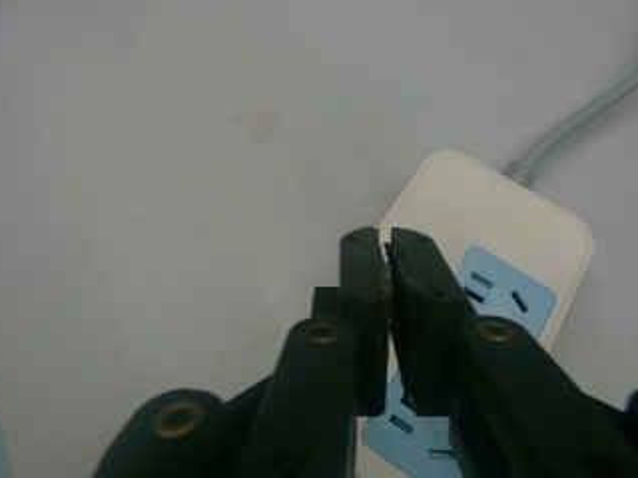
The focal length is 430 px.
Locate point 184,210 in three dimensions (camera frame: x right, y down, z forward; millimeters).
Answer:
(-58, -13, 192)

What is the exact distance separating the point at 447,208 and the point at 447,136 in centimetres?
6.2

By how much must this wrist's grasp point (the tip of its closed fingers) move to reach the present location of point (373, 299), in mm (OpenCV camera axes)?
(-6, 4, -37)

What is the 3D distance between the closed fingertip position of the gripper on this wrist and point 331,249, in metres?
0.072

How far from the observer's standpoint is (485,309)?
141 mm

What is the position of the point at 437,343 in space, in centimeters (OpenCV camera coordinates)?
(2.0, 1.8, 7.3)

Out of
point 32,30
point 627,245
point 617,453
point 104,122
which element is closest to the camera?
point 617,453

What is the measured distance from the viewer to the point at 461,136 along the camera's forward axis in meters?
0.202

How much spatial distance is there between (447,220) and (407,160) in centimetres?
5.3

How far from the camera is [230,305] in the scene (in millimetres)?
175

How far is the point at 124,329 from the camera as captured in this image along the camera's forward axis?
173 mm

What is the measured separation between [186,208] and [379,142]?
92 mm

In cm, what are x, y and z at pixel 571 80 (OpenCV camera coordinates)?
(12.9, -8.1, 21.3)

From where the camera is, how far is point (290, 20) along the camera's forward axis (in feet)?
0.765

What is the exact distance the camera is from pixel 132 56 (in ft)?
0.740

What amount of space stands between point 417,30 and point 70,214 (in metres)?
0.192

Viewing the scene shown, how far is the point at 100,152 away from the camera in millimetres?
204

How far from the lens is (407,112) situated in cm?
20.8

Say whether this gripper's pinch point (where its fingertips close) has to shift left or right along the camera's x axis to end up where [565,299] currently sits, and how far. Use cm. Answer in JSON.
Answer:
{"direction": "right", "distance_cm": 6.8}

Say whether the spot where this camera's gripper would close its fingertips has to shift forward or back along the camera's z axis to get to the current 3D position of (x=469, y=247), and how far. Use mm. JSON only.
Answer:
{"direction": "forward", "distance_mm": 38}

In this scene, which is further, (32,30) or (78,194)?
(32,30)

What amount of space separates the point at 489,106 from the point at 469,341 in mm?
175

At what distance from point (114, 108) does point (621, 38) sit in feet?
0.868

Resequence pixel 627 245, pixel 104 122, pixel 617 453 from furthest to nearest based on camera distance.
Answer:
1. pixel 104 122
2. pixel 627 245
3. pixel 617 453

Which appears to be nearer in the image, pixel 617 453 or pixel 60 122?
pixel 617 453

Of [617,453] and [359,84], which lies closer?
[617,453]

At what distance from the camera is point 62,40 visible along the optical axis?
0.231m
